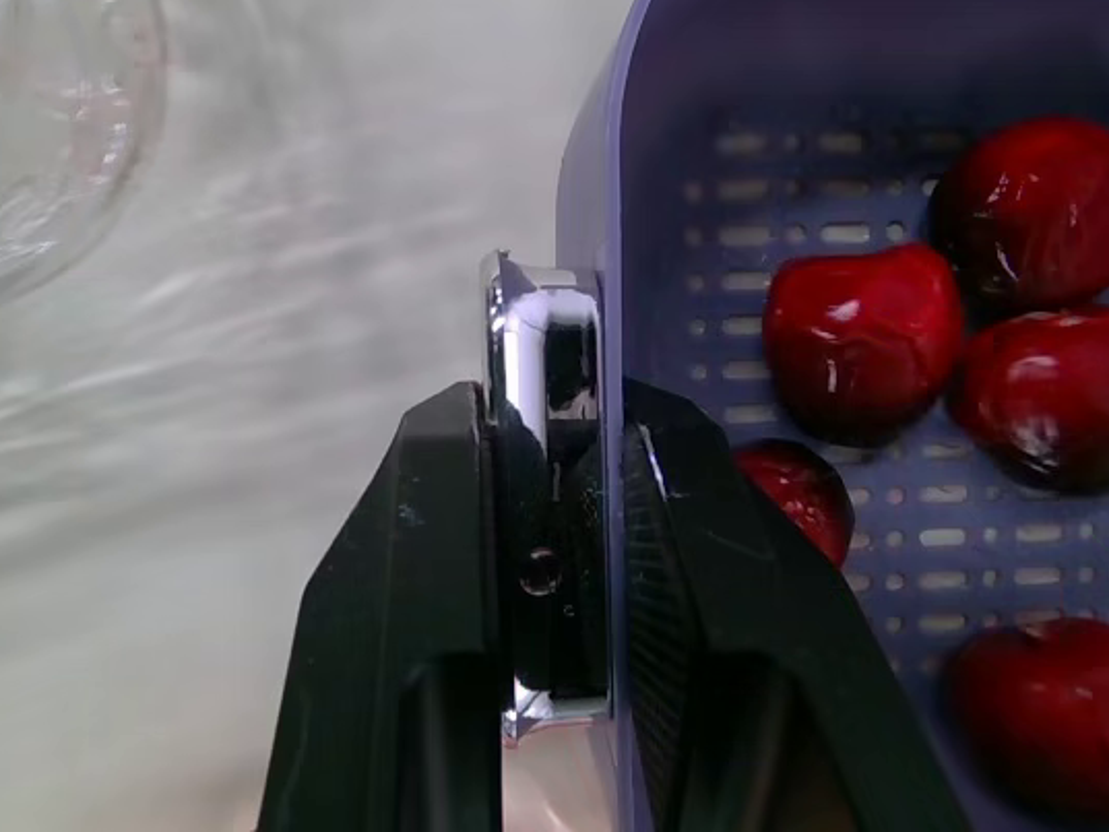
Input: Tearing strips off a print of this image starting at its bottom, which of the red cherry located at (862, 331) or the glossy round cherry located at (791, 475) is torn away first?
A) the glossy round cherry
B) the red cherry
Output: A
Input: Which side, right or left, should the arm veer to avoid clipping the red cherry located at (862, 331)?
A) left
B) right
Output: A
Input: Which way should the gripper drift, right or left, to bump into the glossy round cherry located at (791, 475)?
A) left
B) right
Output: B
